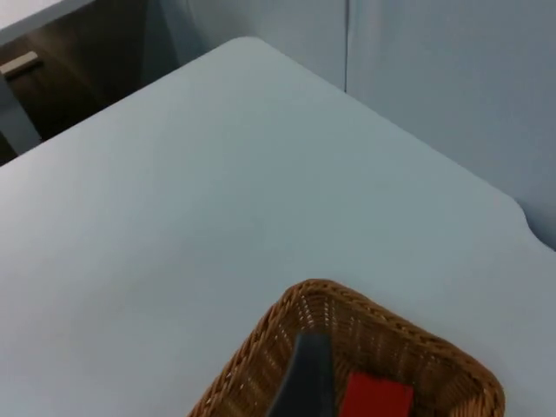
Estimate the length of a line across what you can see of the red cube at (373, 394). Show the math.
Physical size ~ 5.1 cm
Endpoints: (345, 394), (413, 394)
Size in pixels = 413 - 345 = 68 px
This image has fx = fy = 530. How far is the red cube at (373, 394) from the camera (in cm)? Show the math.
Depth = focal length * physical size / size in pixels = 530 * 5.1 / 68 = 39.8 cm
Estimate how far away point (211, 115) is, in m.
0.722
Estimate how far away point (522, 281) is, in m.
0.529
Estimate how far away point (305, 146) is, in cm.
67.1
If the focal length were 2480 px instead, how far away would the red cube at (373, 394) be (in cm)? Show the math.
Depth = focal length * physical size / size in pixels = 2480 * 5.1 / 68 = 186.0 cm
